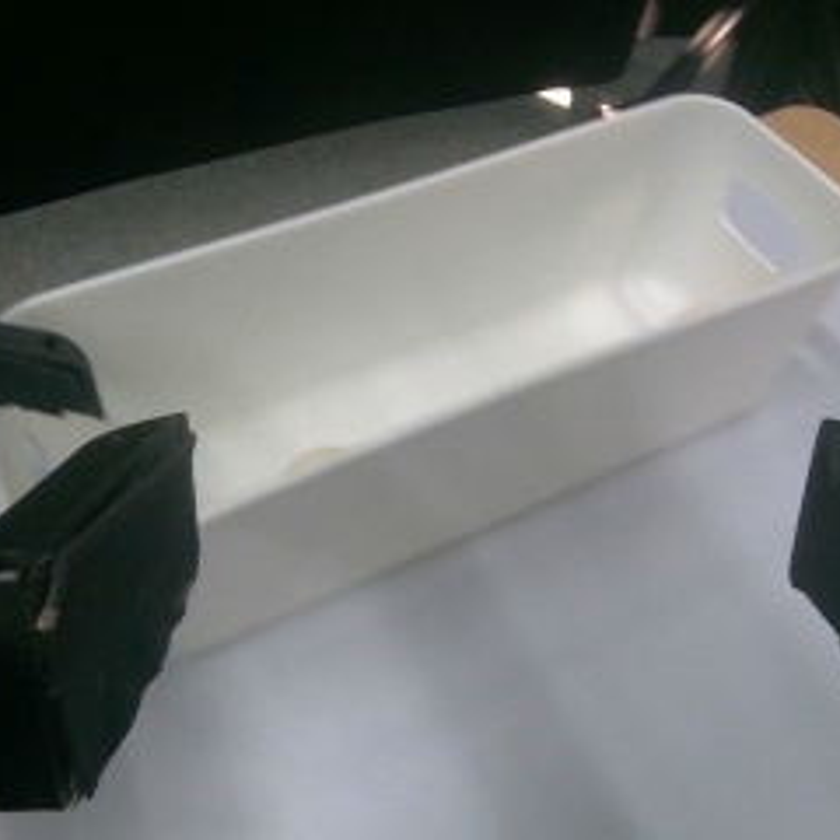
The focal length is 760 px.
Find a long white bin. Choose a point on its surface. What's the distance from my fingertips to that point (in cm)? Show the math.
Where the fingertips would meet: at (479, 463), depth ≈ 11.2 cm
Long white bin: at (428, 351), depth ≈ 33.2 cm
Ahead = object depth − fingertip depth = 33.2 − 11.2 = 22.0 cm
Right of the fingertips ≈ -0.4 cm
Down from the fingertips ≈ -3.6 cm
Total distance = √(ahead² + right² + down²) = √(22.0² + (-0.4)² + (-3.6)²) = 22.3 cm
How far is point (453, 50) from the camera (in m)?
1.172
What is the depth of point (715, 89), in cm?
133.0
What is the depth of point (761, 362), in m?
0.274
